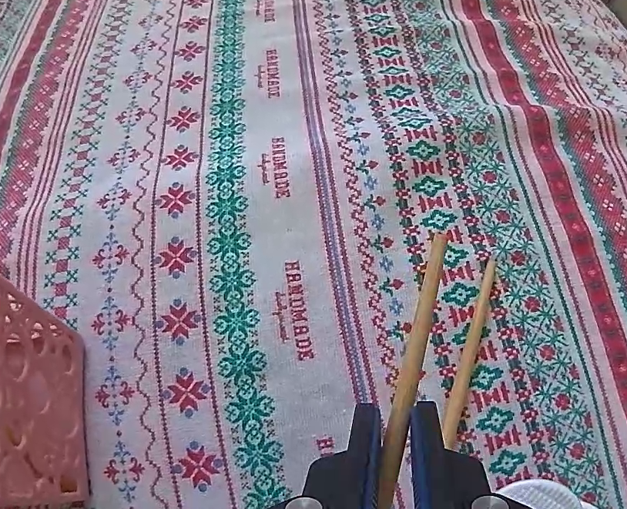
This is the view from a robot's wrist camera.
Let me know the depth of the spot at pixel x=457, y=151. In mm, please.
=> around 221 millimeters
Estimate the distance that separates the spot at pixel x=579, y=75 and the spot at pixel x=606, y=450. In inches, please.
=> around 9.2 inches
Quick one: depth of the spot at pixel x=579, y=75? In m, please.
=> around 0.260 meters
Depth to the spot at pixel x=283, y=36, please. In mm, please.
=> around 269 millimeters
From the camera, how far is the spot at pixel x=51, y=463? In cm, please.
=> around 13.7 centimeters
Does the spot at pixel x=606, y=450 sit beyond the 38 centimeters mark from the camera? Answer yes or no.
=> no
